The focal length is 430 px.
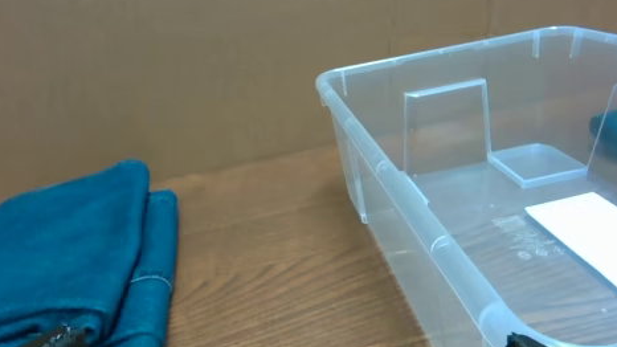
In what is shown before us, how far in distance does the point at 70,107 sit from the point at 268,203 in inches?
11.49

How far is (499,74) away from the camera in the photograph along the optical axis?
1.578 feet

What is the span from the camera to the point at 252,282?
37.7cm

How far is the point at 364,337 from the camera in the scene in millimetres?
304

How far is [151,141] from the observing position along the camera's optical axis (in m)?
0.588

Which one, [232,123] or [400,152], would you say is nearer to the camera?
[400,152]

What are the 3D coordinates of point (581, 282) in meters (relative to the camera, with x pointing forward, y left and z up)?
(0.318, -0.202, -0.081)

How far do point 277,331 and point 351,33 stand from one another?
1.354 ft

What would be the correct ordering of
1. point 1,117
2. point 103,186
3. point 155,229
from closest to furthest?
1. point 155,229
2. point 103,186
3. point 1,117

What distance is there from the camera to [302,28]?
1.868 ft

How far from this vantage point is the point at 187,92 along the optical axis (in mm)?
572

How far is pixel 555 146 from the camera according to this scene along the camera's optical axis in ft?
1.631

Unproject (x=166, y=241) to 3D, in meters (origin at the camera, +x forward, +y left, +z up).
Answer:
(0.408, 0.138, -0.066)

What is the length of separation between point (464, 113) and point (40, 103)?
51.9cm

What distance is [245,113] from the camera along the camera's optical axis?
59.8cm

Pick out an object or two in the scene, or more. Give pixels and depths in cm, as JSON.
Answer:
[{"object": "folded blue towel", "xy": [24, 277], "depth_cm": 34.5}]

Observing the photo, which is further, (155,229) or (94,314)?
(155,229)

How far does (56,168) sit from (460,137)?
1.727ft
